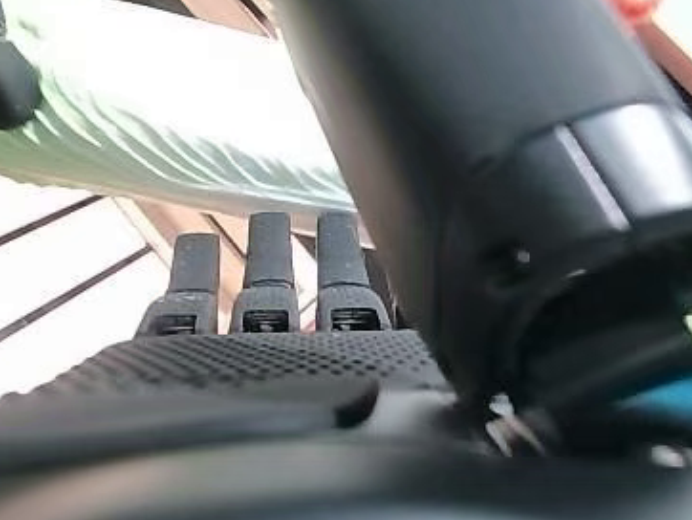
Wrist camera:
Estimate depth: the surface at <142, 161>. Give it in centimeters. Roughly is fine.
21 centimeters
I want to know how far the surface at <100, 127> is from the camera. Give it in centimeters. Roughly is fine.
20 centimeters
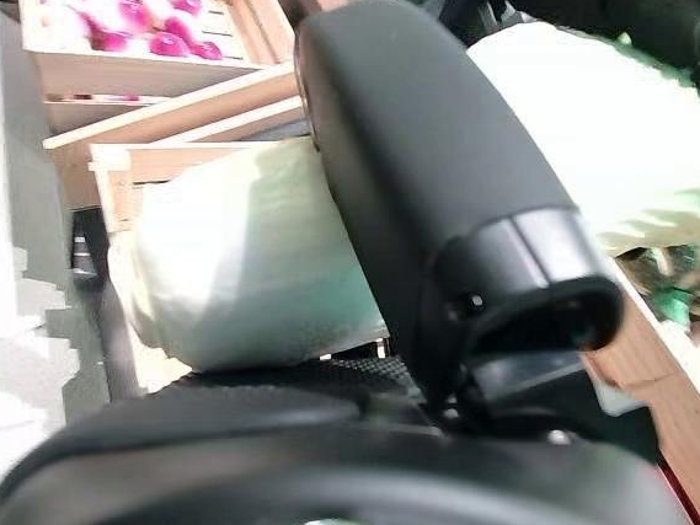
Estimate depth: the surface at <441, 14>. Give it in centimeters. Roughly is fine.
17 centimeters
I want to know how far the surface at <663, 411> is from the camera. Give it in centimeters. Roughly is fine.
34 centimeters
